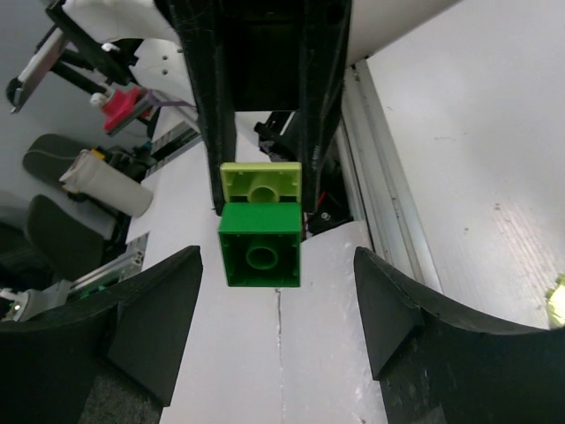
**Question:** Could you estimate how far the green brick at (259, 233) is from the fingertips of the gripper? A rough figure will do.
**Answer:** 1 in

